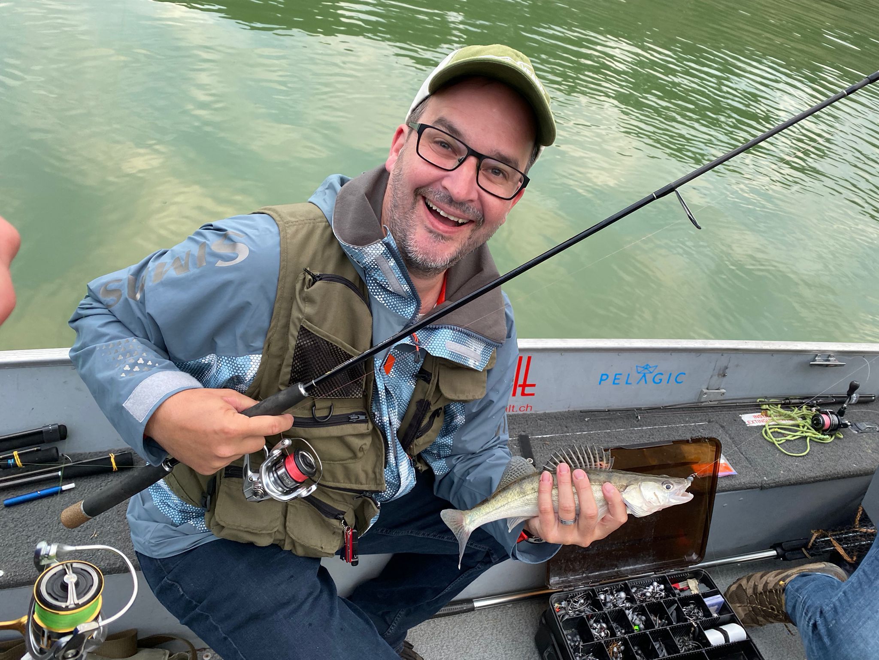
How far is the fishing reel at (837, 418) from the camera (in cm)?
121.6
